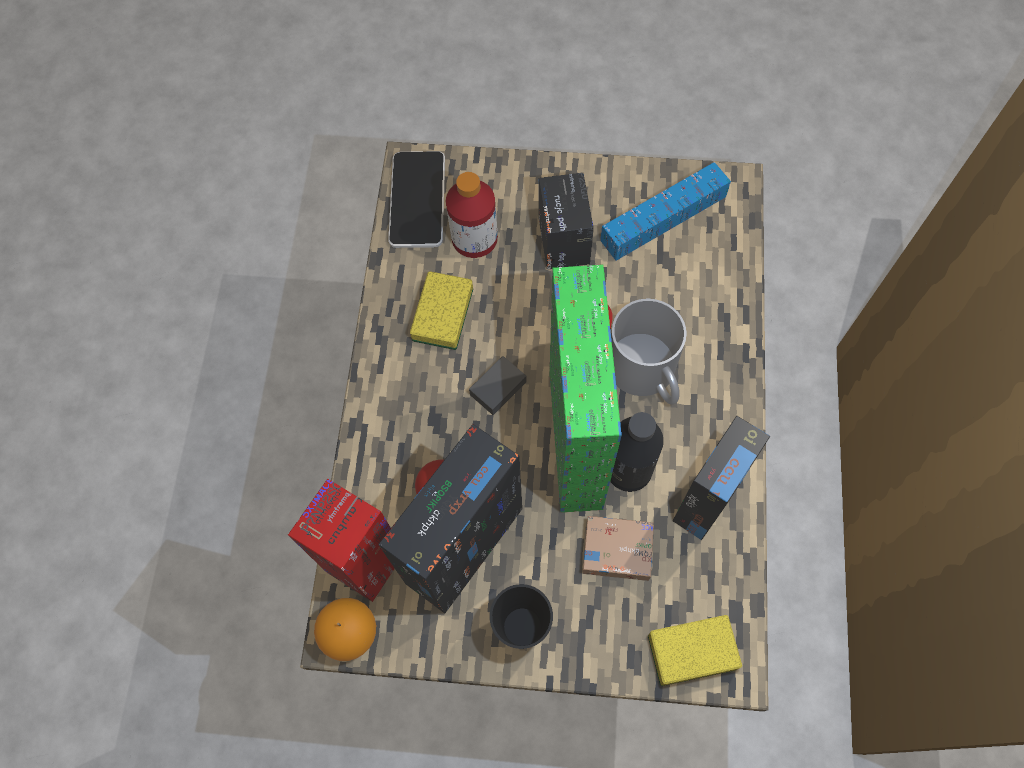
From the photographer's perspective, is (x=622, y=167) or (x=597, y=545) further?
(x=622, y=167)

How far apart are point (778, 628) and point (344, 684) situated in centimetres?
78.9

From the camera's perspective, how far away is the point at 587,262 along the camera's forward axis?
132.8 cm

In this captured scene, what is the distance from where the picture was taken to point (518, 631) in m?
1.146

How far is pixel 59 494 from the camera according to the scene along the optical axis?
6.153ft

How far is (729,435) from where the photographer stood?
3.444ft

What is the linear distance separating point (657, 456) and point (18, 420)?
4.673 feet

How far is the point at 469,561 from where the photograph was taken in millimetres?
1102

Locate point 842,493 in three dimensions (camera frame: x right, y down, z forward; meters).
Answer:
(0.629, 0.208, 1.835)

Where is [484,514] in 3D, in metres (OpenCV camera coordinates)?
(-0.029, 0.138, 1.023)

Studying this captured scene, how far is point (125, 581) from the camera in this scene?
71.19 inches

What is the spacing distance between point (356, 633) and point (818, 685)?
97.9 centimetres

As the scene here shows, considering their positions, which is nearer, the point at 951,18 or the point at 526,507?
the point at 526,507

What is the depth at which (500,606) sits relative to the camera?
1102 mm

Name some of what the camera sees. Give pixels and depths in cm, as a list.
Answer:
- cup (521, 616): 115.2 cm

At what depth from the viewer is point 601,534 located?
1.164m

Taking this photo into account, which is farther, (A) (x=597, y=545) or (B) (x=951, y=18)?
(B) (x=951, y=18)

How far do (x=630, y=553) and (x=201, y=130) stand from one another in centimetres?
155.1
